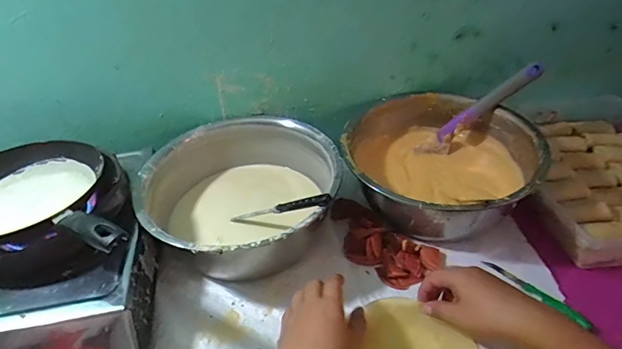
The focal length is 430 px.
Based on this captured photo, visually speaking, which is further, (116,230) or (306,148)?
(306,148)

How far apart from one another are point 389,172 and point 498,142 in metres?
0.21

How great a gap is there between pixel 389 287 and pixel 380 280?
0.067 feet

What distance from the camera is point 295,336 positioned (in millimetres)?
439

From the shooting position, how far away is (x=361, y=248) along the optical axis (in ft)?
2.14

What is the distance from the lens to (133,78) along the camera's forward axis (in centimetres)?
71.4

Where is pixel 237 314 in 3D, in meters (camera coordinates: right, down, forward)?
(-0.104, 0.196, 0.605)

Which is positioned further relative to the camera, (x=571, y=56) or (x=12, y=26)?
(x=571, y=56)

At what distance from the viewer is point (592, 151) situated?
79.5cm

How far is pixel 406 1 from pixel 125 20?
1.564ft

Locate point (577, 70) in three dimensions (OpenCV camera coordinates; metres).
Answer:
(0.548, -0.215, 0.885)

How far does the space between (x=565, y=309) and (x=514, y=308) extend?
0.507 feet

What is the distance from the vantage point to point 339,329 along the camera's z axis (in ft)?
1.48

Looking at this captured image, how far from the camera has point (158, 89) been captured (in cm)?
72.9

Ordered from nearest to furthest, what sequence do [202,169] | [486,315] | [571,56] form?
[486,315] → [202,169] → [571,56]

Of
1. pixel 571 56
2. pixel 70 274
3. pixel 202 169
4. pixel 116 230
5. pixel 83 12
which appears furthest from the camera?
pixel 571 56

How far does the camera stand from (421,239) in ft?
2.21

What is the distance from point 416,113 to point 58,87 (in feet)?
2.02

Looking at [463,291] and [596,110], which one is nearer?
[463,291]

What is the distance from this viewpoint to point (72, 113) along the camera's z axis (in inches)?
29.24

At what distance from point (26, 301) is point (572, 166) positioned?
844 millimetres

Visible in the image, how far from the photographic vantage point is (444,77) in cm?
79.5

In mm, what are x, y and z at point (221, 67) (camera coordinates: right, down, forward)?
(-153, -182, 734)
